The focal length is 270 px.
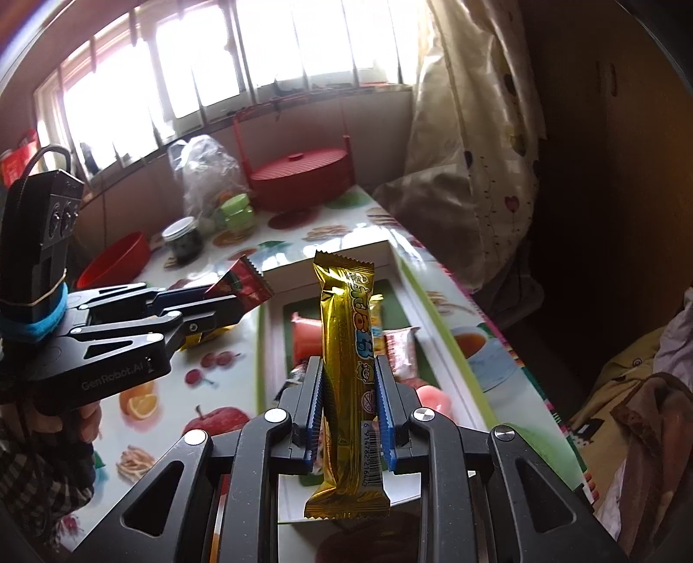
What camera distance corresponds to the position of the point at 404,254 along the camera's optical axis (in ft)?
1.058

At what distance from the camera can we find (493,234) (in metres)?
0.531

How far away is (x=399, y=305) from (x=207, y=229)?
41.8 cm

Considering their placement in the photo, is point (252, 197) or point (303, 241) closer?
point (303, 241)

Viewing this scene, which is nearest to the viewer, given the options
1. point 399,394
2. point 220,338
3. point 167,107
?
point 399,394

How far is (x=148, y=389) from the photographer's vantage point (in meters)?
0.225

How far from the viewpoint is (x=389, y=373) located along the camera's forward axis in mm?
103

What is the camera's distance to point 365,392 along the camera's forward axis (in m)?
0.103

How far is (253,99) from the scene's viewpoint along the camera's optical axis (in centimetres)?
51.5

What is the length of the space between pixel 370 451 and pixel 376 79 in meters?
0.844

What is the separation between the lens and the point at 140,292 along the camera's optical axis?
0.481 feet

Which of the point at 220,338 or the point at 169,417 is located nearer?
the point at 169,417

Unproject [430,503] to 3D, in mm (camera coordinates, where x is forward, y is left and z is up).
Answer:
(45, -20, -48)

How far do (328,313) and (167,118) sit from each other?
0.780 meters

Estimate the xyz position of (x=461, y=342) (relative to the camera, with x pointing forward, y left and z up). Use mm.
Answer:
(216, -102, -42)

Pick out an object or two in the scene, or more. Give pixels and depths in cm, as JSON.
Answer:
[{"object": "gold bar", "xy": [347, 347], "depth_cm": 11.1}]

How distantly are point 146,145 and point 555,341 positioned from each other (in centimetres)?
140.8

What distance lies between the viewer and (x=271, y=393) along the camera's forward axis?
20.3cm
